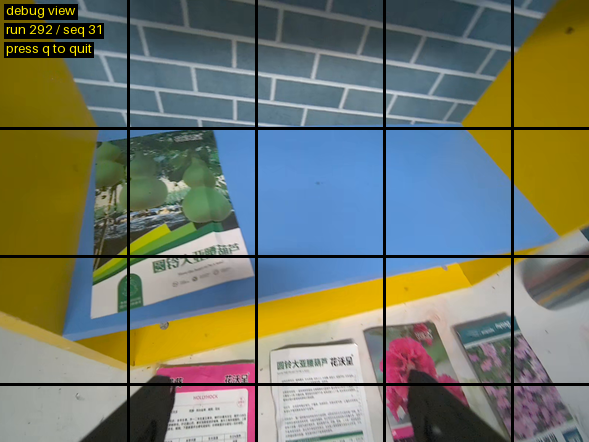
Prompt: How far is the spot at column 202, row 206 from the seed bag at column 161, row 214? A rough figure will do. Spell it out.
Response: Three centimetres.

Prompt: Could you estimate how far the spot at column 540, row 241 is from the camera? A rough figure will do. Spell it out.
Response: Twenty-nine centimetres.

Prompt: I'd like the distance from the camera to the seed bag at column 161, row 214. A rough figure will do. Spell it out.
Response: Twenty-one centimetres.

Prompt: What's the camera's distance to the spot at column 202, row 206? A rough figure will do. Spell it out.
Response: Twenty-two centimetres.

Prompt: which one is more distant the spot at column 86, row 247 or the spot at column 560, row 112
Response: The spot at column 560, row 112.

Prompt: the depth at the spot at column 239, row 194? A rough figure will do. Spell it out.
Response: Twenty-four centimetres.

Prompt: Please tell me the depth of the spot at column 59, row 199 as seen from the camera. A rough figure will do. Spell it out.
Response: Seventeen centimetres.

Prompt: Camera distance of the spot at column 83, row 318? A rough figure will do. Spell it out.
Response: Sixteen centimetres.

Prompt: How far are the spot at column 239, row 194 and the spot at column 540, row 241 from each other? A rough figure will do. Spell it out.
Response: Thirty-four centimetres.

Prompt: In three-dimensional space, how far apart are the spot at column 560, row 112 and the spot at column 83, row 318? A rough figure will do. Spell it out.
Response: Forty-nine centimetres.

